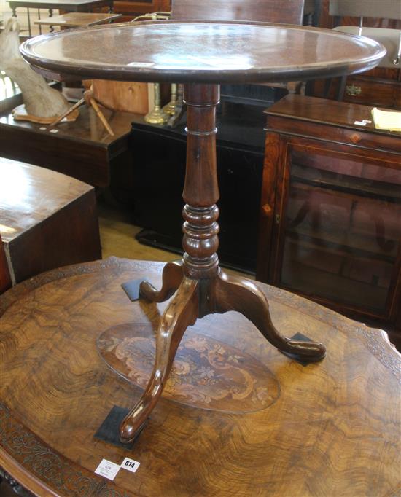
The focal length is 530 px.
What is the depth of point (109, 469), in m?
0.93
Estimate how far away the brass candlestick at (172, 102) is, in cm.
238.1
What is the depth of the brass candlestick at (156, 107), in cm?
231.2
